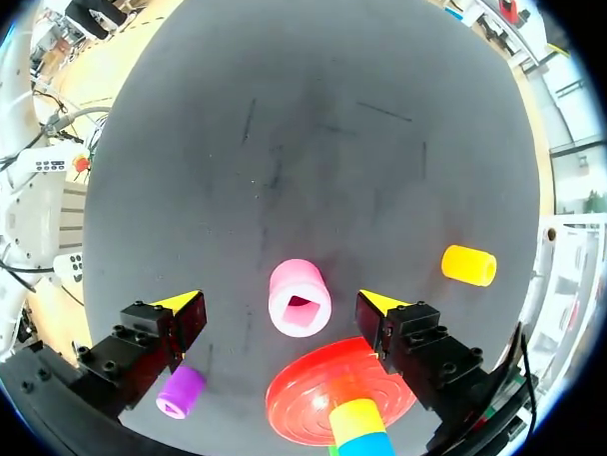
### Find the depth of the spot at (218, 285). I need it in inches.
6.2 in

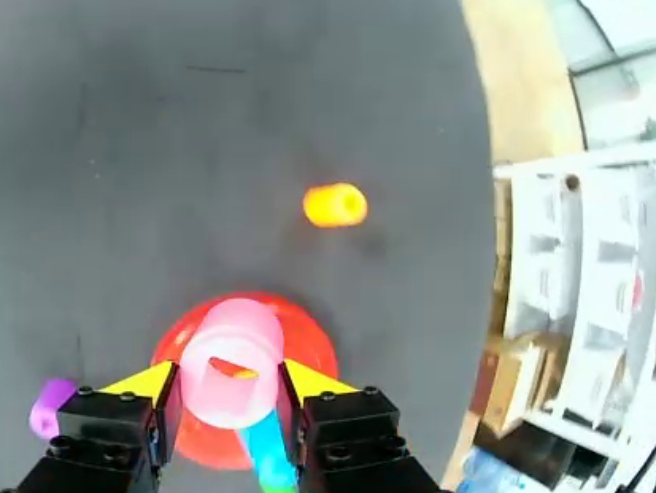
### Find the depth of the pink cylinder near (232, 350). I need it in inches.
4.6 in

